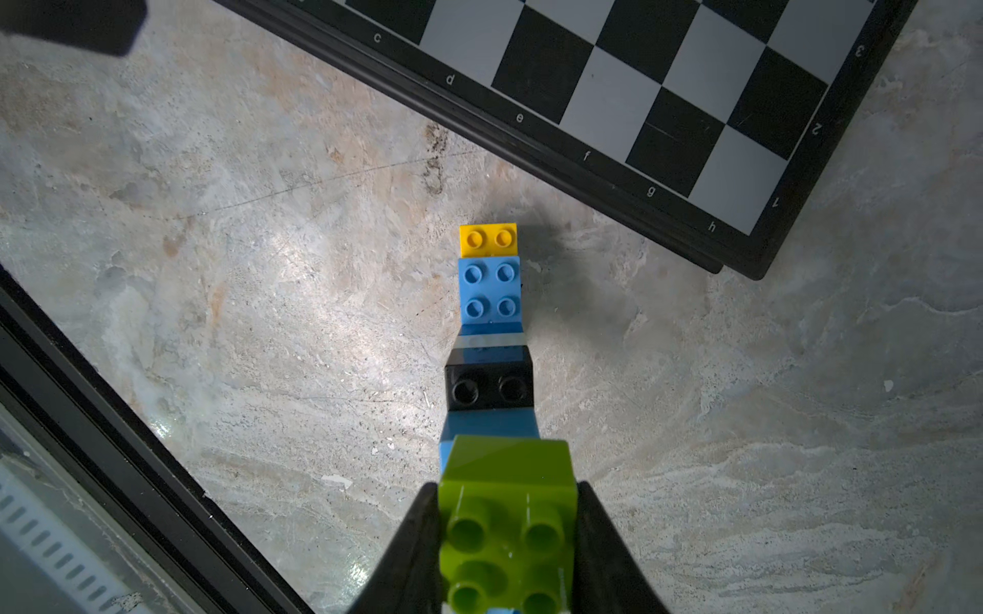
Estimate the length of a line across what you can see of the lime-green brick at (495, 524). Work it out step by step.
True size ~ 2.9 cm
Edge pixels: (442, 524), (574, 524)
Apparent size = 574 - 442 = 132 px
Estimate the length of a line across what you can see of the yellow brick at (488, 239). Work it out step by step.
True size ~ 2.9 cm
Edge pixels: (459, 241), (516, 239)
Apparent size = sqrt((516 - 459)**2 + (241 - 239)**2) = 57 px
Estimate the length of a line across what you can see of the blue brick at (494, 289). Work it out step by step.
True size ~ 3.1 cm
Edge pixels: (459, 291), (520, 289)
Apparent size = sqrt((520 - 459)**2 + (291 - 289)**2) = 61 px
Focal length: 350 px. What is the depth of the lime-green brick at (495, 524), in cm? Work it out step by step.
Distance = focal length * true size / apparent size = 350 * 2.9 / 132 = 7.7 cm
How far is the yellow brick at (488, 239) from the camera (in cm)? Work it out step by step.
Distance = focal length * true size / apparent size = 350 * 2.9 / 57 = 17.8 cm
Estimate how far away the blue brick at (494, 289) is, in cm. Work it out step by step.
Distance = focal length * true size / apparent size = 350 * 3.1 / 61 = 17.8 cm
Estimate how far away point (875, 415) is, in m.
0.266
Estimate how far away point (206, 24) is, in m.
0.199
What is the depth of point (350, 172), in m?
0.217
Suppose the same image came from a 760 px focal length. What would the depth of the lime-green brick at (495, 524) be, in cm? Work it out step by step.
Distance = focal length * true size / apparent size = 760 * 2.9 / 132 = 16.7 cm
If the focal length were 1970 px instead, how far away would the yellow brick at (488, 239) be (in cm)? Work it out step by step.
Distance = focal length * true size / apparent size = 1970 * 2.9 / 57 = 100.2 cm
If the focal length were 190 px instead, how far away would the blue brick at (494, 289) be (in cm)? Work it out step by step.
Distance = focal length * true size / apparent size = 190 * 3.1 / 61 = 9.7 cm
